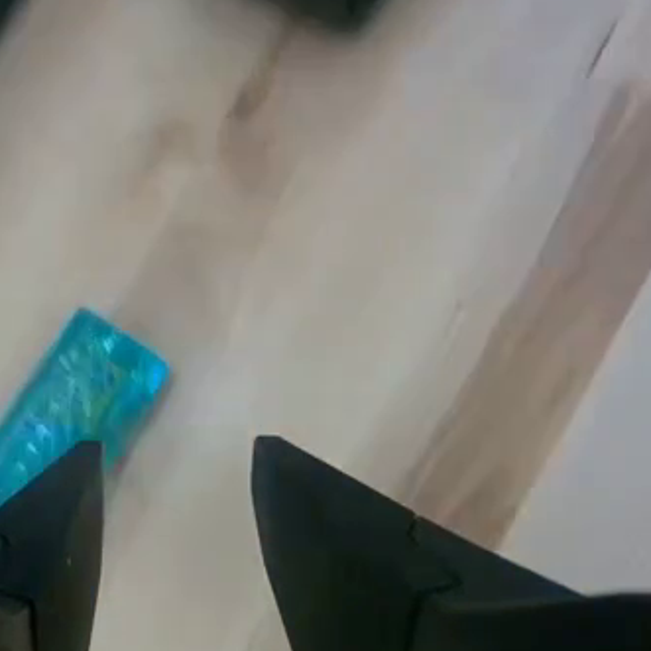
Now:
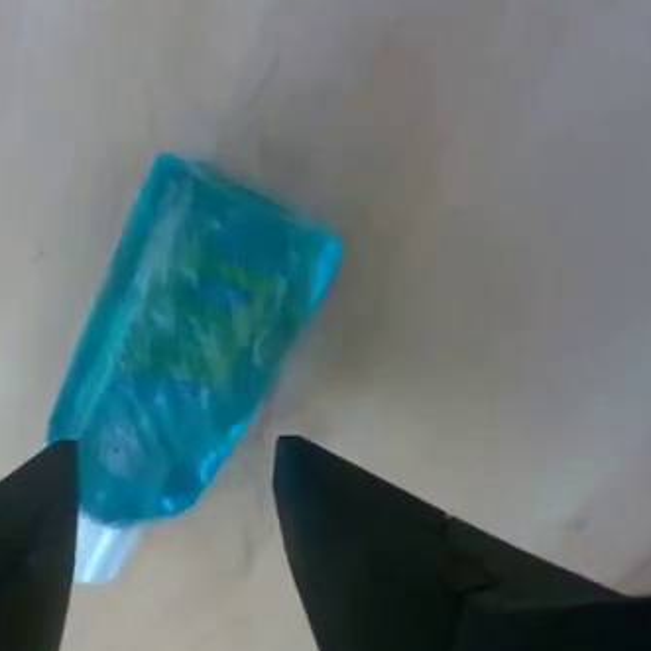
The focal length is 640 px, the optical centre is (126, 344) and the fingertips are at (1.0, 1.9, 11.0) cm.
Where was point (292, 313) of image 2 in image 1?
[136, 404]
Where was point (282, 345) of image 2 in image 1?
[127, 423]
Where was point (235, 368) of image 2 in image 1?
[97, 425]
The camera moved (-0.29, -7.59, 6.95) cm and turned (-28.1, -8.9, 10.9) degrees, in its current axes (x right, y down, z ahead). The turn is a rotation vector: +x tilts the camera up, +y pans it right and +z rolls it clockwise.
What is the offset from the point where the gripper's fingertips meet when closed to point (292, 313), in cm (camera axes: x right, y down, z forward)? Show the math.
In image 1: (136, 404)
Lens distortion: small
Without the rotation = (136, 404) rotated by (28.1, 8.9, -10.9) degrees = (223, 62)
Disparity in y = 62 − 313 = -251 px
Pixels from centre = 62 − 344 = -282 px
Depth = (focal length × move down − pixels from centre × move ahead) / disparity = (640 × (-7.59) − (-282) × 6.95) / (-251) = (-4857.6 − (-1959.9)) / (-251) = -2897.7 / (-251) = 11.5 cm
Right of the camera = (x − centre x) × depth / focal length = (292 − 126) × 11.5 / 640 = 3.0 cm
Down from the camera = (y − centre y) × depth / focal length = (313 − 344) × 11.5 / 640 = -0.6 cm
Offset = (right, down, depth) − fingertips = (3.0, -0.6, 11.5) − (1.0, 1.9, 11.0) = (2.0, -2.5, 0.5) cm
Between the fingers? no
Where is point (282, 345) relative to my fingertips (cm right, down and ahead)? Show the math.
In image 1: (127, 423)
Lens distortion: small
Without the rotation = (127, 423) rotated by (28.1, 8.9, -10.9) degrees = (216, 86)
Disparity in y = 86 − 345 = -259 px
Pixels from centre = 86 − 344 = -258 px
Depth = (focal length × move down − pixels from centre × move ahead) / disparity = (640 × (-7.59) − (-258) × 6.95) / (-259) = (-4857.6 − (-1793.1)) / (-259) = -3064.5 / (-259) = 11.8 cm
Right of the camera = (x − centre x) × depth / focal length = (282 − 126) × 11.8 / 640 = 2.9 cm
Down from the camera = (y − centre y) × depth / focal length = (345 − 344) × 11.8 / 640 = 0.0 cm
Offset = (right, down, depth) − fingertips = (2.9, 0.0, 11.8) − (1.0, 1.9, 11.0) = (1.9, -1.9, 0.8) cm
Between the fingers? no
